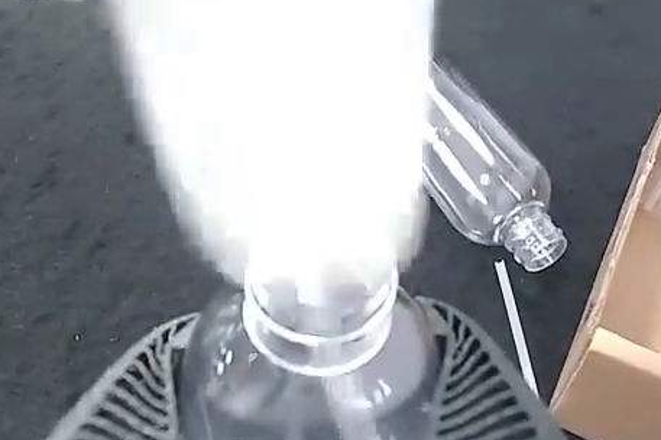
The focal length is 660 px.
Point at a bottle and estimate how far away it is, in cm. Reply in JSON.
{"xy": [488, 184], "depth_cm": 24.9}
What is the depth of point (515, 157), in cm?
25.0
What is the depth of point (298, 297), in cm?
9.0
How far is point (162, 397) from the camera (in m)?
0.100
